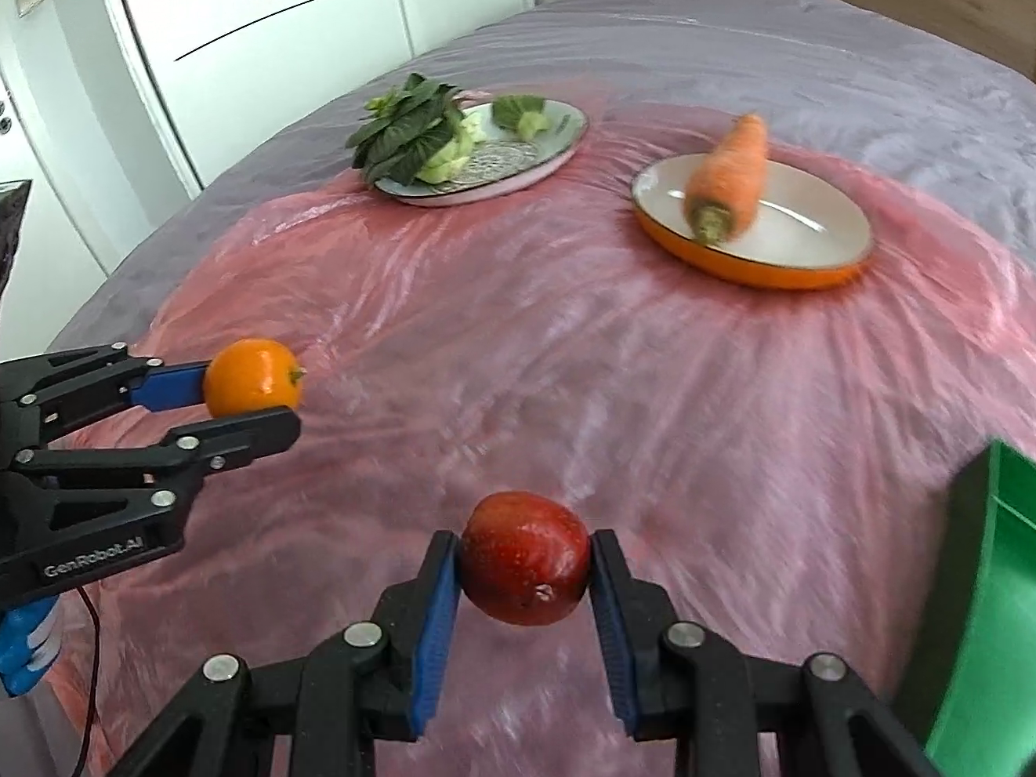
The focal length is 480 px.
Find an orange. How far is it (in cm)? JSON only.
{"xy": [251, 375], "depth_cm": 15.4}
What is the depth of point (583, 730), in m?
0.131
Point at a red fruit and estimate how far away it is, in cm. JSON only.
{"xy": [526, 549], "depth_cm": 10.2}
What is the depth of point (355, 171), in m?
0.384
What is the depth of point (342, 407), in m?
0.226
